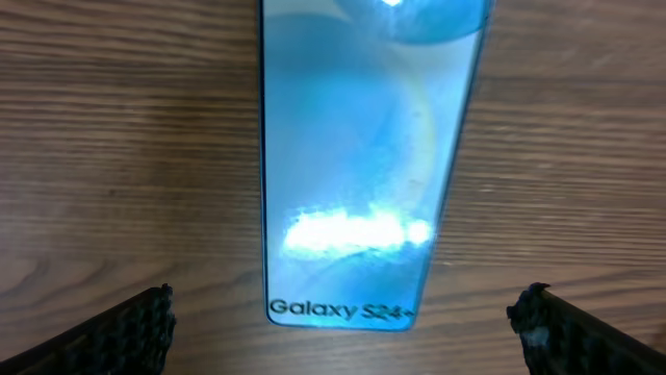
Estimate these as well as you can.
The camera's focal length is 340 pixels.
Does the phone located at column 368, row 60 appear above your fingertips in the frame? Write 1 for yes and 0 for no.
1
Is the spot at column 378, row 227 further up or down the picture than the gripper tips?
up
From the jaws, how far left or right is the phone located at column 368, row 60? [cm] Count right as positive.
+1.2
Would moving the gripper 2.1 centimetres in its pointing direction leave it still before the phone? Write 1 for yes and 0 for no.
1
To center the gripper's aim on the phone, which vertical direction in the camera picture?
up
